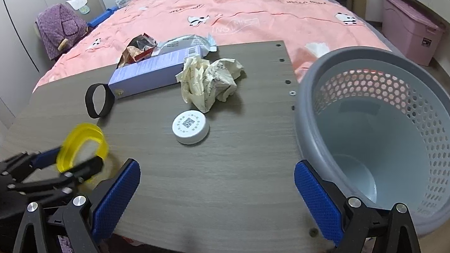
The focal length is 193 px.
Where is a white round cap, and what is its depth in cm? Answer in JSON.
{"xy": [191, 127], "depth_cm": 20.0}
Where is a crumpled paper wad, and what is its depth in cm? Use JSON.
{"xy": [210, 82], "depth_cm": 21.2}
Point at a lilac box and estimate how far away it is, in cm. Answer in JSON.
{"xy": [155, 74], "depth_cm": 26.4}
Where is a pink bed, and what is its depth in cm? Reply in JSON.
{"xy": [249, 19], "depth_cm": 51.0}
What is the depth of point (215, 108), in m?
0.23
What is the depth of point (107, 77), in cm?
34.5
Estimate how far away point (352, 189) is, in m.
0.11
